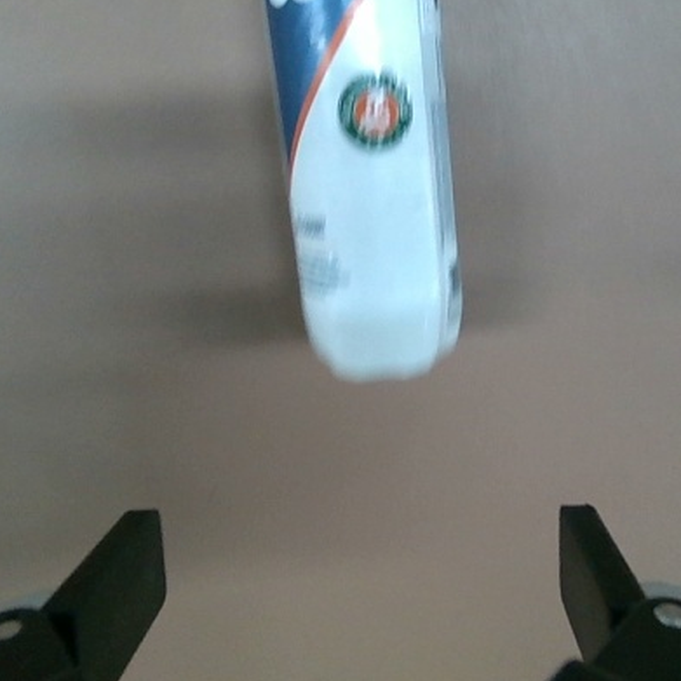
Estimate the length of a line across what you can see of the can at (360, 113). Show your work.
Actual size ≈ 6.9 cm
Edges: (281, 119), (445, 107)
Size in pixels = √((445 - 281)² + (119 - 107)²) = 164 px
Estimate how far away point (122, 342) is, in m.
0.37
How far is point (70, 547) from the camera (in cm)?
40.6
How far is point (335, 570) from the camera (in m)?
0.41
